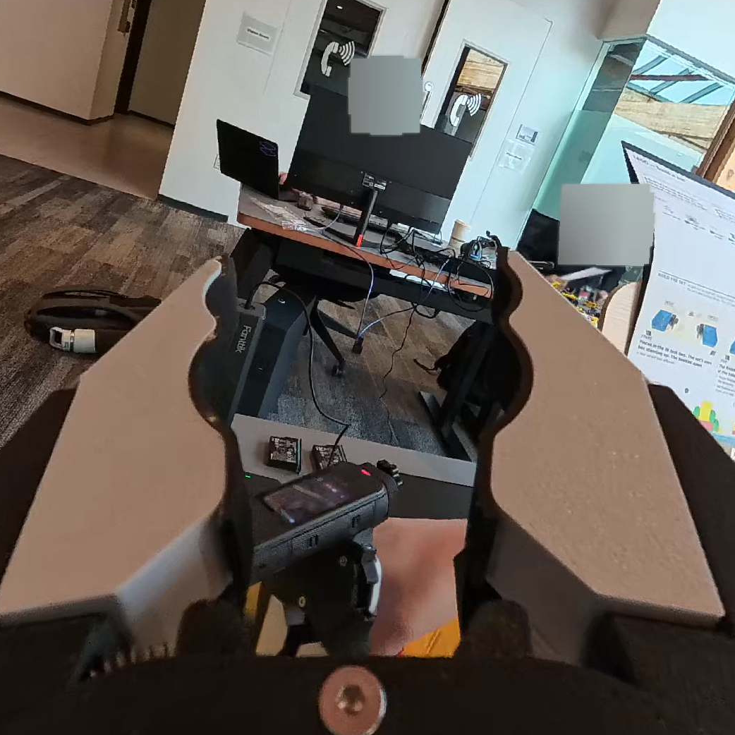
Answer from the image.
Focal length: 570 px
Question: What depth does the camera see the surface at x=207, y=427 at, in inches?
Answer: About 3.3 in

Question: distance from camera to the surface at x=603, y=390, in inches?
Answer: About 3.6 in

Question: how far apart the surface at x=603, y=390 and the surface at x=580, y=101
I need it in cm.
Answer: About 545.1 cm

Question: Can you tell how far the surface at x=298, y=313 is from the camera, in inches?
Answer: About 76.0 in

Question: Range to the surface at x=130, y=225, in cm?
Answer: About 362.4 cm

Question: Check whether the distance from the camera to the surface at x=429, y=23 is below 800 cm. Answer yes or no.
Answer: Yes

